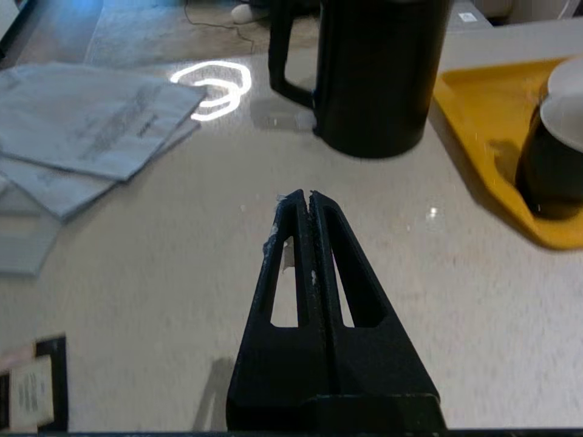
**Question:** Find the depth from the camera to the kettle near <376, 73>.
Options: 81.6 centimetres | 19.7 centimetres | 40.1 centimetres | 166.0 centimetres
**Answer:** 40.1 centimetres

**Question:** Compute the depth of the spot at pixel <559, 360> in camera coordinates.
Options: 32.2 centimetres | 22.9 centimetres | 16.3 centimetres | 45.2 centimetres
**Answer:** 32.2 centimetres

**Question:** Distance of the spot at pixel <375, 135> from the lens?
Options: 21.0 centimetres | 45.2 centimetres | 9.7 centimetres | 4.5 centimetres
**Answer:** 45.2 centimetres

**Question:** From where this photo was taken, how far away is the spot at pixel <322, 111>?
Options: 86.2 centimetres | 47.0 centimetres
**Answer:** 47.0 centimetres

